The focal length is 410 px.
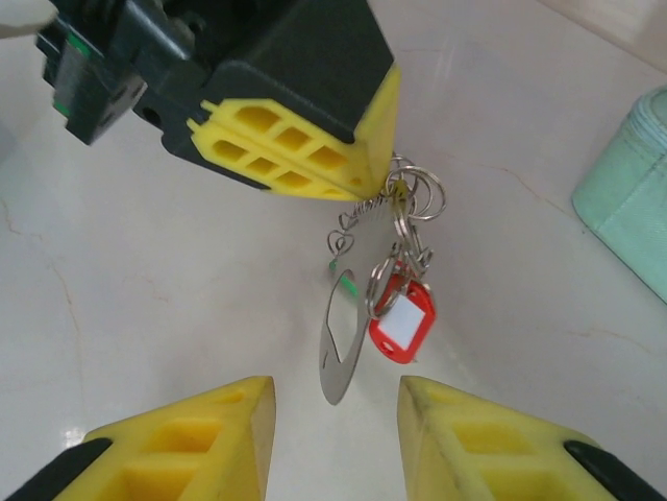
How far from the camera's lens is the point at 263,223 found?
30.9 cm

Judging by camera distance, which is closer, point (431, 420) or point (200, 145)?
point (431, 420)

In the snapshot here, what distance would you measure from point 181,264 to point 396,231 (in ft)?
0.66

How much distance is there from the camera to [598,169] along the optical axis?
12.03 inches

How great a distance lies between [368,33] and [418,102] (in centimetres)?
32.5

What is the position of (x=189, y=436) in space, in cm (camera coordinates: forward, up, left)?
(7.3, -3.3, 2.6)

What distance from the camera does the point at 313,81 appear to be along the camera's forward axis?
100 millimetres

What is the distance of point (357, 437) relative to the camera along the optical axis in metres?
0.22

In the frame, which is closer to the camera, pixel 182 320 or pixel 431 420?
pixel 431 420

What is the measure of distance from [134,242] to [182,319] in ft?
0.25

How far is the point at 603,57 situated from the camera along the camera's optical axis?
0.49 metres

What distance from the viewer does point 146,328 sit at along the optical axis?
0.833 feet

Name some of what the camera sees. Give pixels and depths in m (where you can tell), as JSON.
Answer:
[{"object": "red tag", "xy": [404, 318], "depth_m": 0.128}, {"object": "flat silvery oval plate", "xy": [336, 376]}]

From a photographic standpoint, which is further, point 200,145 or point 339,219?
point 339,219

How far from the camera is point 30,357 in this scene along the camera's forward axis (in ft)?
0.78

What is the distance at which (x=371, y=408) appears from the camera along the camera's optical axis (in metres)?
0.23

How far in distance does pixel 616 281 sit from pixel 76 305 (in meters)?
0.37

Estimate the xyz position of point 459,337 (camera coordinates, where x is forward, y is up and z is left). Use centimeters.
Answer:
(26.0, -5.5, -8.1)
